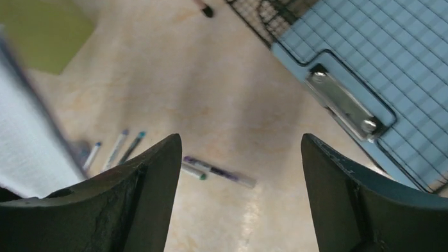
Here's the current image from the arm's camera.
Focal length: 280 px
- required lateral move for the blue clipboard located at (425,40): Right.
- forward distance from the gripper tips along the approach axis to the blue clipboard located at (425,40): 0.144 m.
